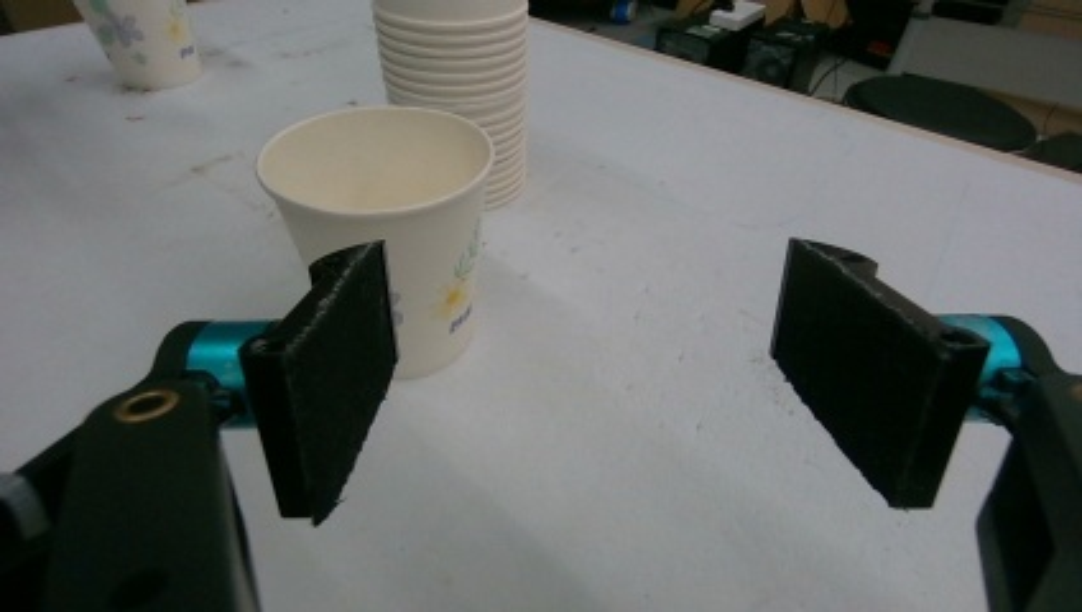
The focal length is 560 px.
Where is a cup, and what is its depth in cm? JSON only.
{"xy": [373, 172], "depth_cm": 21.0}
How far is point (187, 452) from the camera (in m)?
0.06
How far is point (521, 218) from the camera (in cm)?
29.3
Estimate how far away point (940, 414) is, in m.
0.07
